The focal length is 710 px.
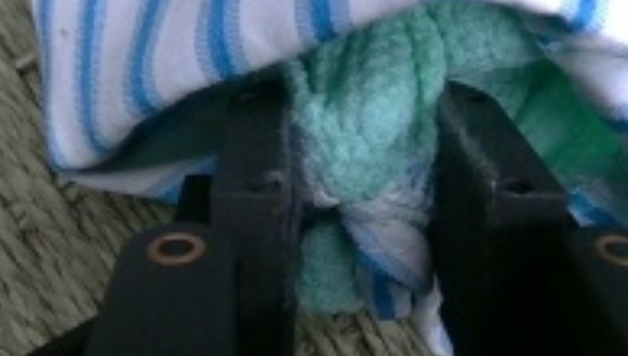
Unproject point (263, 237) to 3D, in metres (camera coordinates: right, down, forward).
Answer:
(-0.005, 0.006, 0.076)

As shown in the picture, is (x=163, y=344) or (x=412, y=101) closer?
(x=163, y=344)

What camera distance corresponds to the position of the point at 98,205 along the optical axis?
13.4 cm

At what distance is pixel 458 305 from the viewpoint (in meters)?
0.085

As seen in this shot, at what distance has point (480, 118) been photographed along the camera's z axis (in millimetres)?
93

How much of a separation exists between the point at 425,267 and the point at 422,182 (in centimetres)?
1.2

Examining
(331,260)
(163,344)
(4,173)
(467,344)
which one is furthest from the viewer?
(4,173)

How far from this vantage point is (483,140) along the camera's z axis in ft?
0.286

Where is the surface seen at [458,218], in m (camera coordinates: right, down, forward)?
(0.017, 0.005, 0.086)

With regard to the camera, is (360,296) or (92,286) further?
(92,286)

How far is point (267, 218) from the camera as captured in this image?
0.249ft

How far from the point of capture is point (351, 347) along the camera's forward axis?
13.8 centimetres

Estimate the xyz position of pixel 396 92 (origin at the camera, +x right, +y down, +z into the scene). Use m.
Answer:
(0.011, -0.012, 0.097)

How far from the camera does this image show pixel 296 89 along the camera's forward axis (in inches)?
3.83

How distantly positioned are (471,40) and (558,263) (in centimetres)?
3.9

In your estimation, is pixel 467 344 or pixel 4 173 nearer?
pixel 467 344

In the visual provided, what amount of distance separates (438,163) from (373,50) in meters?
0.018

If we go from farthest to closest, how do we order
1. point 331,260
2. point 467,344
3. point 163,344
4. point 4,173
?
1. point 4,173
2. point 331,260
3. point 467,344
4. point 163,344

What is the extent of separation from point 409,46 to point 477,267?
3.4cm

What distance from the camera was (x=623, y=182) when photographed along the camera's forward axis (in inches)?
4.12

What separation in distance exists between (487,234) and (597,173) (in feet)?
0.133

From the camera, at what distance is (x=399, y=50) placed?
0.320 feet

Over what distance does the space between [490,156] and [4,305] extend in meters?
0.098
